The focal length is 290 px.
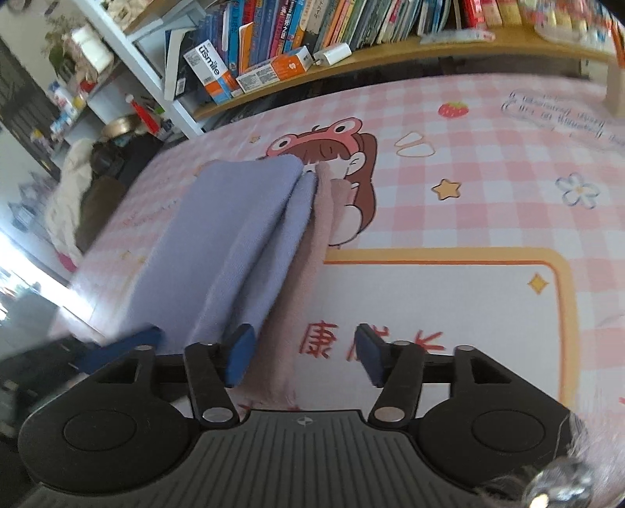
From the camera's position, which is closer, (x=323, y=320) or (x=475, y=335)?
(x=475, y=335)

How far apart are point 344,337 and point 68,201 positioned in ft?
2.81

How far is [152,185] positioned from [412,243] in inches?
22.35

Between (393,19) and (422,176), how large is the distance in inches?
13.27

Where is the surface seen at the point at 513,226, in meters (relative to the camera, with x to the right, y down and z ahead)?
(0.155, -0.025, 0.171)

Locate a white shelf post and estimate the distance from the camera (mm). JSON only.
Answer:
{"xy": [156, 90], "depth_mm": 507}

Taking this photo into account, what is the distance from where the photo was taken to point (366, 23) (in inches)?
14.04

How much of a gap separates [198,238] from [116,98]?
919 millimetres

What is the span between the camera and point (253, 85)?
1.589ft

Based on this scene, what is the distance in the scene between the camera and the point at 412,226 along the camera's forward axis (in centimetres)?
21.4

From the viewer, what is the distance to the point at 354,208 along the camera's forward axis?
9.94 inches

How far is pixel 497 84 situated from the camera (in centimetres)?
26.3

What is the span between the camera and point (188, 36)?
1.390 feet

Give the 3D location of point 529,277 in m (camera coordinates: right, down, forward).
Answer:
(0.149, 0.011, 0.148)

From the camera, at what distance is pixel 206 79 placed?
0.49 meters

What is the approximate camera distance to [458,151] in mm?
234

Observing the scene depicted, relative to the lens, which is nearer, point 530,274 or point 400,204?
point 530,274

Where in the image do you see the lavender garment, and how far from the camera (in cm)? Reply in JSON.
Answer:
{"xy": [234, 242], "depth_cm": 21.1}

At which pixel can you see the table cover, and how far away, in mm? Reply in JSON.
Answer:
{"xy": [469, 195], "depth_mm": 204}

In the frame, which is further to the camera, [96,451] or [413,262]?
[413,262]
